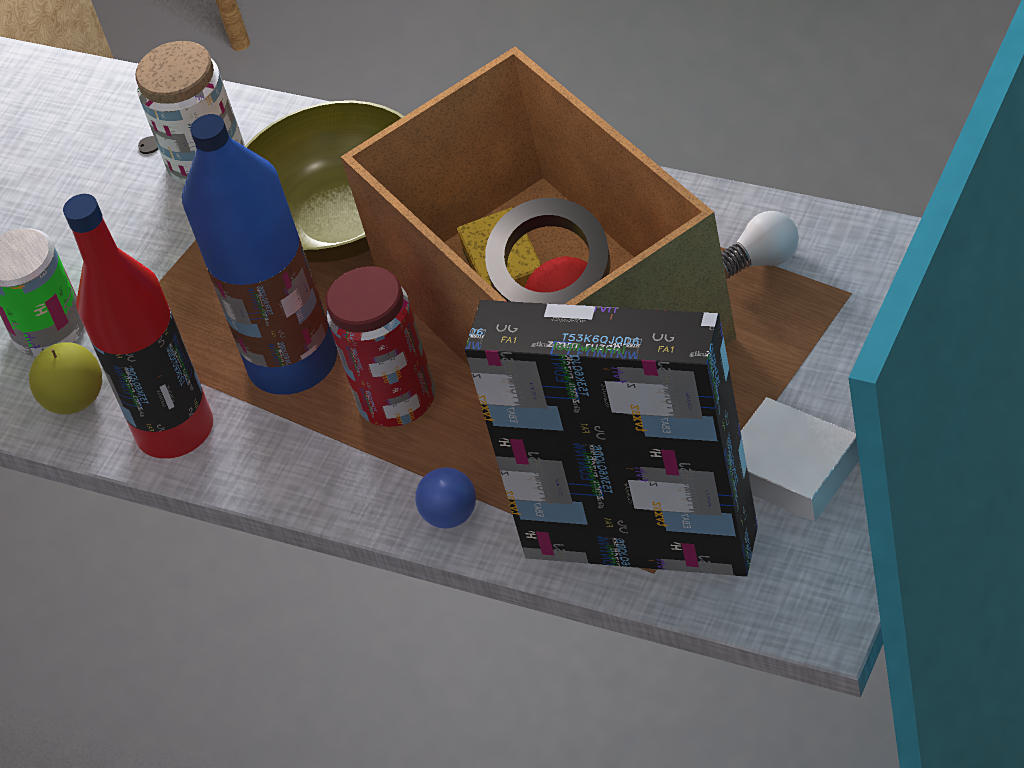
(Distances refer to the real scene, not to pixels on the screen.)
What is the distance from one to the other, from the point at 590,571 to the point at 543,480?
4.71 inches

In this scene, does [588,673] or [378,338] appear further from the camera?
[588,673]

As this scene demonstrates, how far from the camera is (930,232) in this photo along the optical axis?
2037mm

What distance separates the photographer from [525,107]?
2.647 metres

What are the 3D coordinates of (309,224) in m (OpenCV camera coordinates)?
(-0.199, -0.157, 2.734)

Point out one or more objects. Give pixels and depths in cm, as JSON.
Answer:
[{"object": "ball", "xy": [445, 497], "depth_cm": 242.8}, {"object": "box", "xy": [796, 458], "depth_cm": 240.5}]

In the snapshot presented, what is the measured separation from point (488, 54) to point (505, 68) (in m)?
1.321

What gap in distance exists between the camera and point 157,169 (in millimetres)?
2830

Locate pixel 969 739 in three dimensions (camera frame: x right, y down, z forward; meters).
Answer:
(0.408, 0.317, 2.483)

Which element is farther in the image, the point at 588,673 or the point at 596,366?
the point at 588,673

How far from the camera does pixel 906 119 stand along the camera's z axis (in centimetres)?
368.5

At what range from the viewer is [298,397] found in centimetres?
259.7

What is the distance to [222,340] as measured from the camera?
104.74 inches

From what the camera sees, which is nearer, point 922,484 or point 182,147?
point 922,484

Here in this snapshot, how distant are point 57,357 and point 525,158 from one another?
0.486 m

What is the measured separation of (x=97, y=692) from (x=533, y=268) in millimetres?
1001

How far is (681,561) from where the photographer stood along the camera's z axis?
237.9 centimetres

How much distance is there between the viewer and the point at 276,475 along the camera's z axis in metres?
2.541
